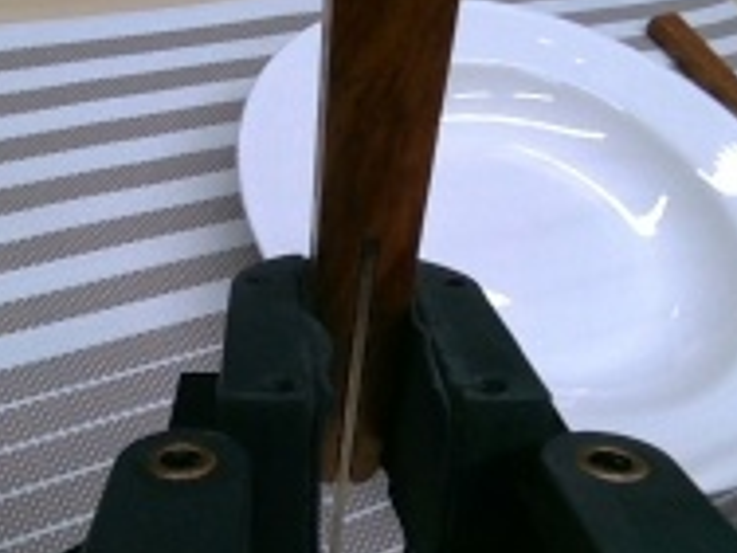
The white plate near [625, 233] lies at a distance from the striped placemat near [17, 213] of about 21.6 cm.
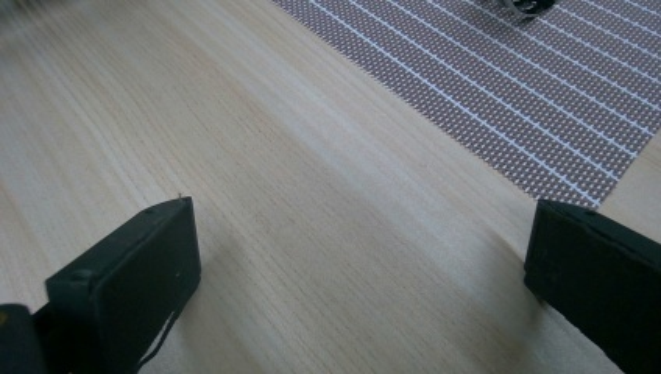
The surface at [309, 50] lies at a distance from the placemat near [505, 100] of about 9.5 cm.
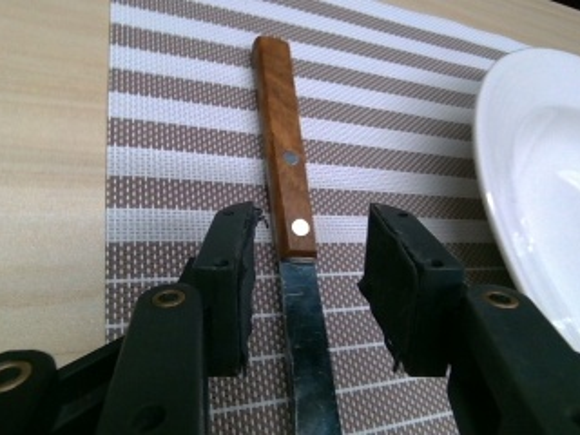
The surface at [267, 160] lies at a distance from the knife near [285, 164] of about 0.9 cm.
